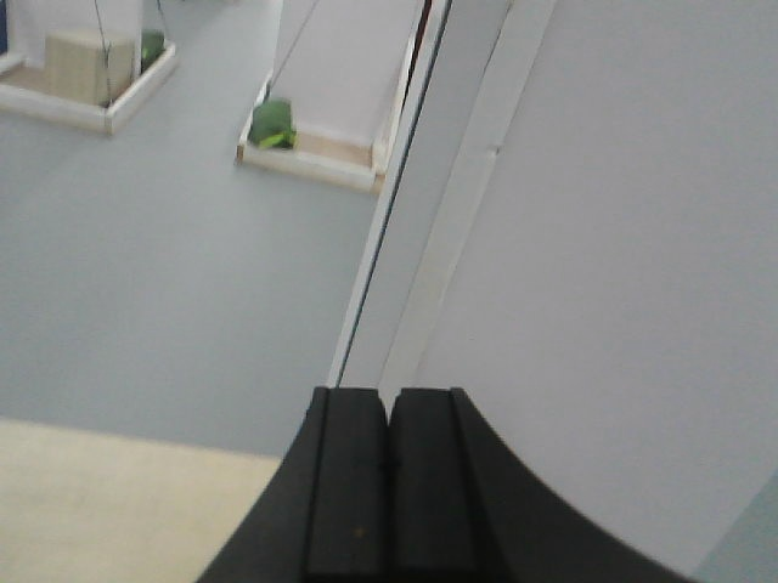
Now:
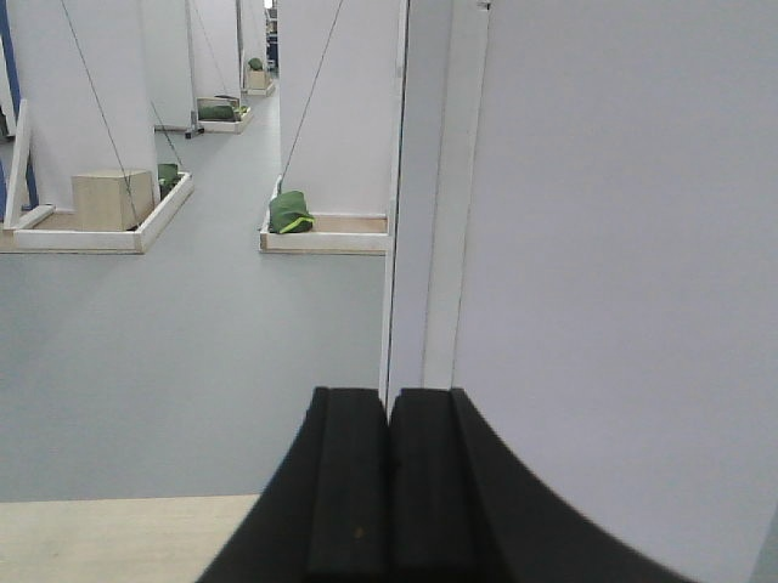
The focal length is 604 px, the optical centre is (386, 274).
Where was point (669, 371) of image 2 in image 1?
[592, 486]
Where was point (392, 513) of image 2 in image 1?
on the gripper
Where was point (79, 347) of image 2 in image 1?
[32, 233]
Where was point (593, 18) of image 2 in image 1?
[602, 187]
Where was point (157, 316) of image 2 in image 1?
[118, 213]
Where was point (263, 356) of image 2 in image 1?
[219, 280]
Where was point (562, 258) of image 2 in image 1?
[516, 384]
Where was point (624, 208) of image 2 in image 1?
[587, 353]
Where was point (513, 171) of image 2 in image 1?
[486, 306]
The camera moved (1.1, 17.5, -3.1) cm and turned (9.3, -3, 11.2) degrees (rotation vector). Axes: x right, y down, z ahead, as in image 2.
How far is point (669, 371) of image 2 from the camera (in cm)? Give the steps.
Same point in image 1: (592, 486)
Lens distortion: small
Corrected for the turn = (592, 486) rotated by (-9.3, 3, -11.2) degrees = (695, 556)
Disparity in y = 556 − 371 = 185 px
Pixels from centre = 556 − 274 = 282 px
Depth = (focal length × move down − pixels from centre × move ahead) / disparity = (604 × 17.5 − 282 × (-3.1)) / 185 = (10570 − (-874.2)) / 185 = 11444.2 / 185 = 61.9 cm
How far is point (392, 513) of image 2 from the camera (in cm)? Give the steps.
Same point in image 1: it moves with the camera, so can't triangulate
Depth ≈ 8.1 cm
